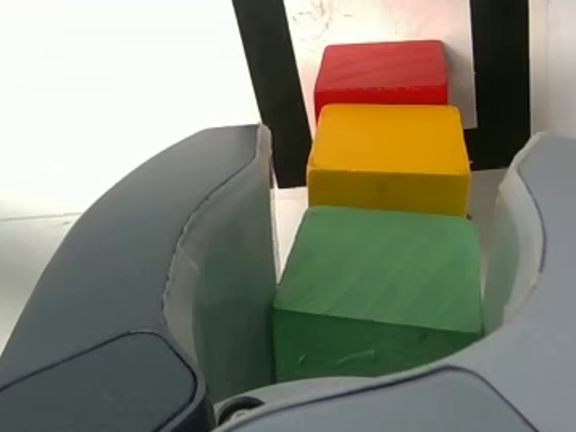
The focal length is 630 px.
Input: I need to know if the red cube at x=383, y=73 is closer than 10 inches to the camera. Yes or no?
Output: Yes.
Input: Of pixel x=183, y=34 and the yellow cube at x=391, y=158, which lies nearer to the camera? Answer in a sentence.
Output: Between pixel x=183, y=34 and the yellow cube at x=391, y=158, the one closer to the camera is the yellow cube at x=391, y=158.
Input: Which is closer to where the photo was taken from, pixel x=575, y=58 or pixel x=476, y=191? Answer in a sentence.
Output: In the depth comparison of pixel x=575, y=58 and pixel x=476, y=191, the closer one is pixel x=575, y=58.
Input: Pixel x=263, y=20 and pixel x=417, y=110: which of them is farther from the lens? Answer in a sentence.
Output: Given pixel x=263, y=20 and pixel x=417, y=110, the farther one from the lens is pixel x=263, y=20.
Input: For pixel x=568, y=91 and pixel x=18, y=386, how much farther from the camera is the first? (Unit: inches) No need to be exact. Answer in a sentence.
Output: The camera's distance to pixel x=568, y=91 is greater than its distance to pixel x=18, y=386 by 6 inches.
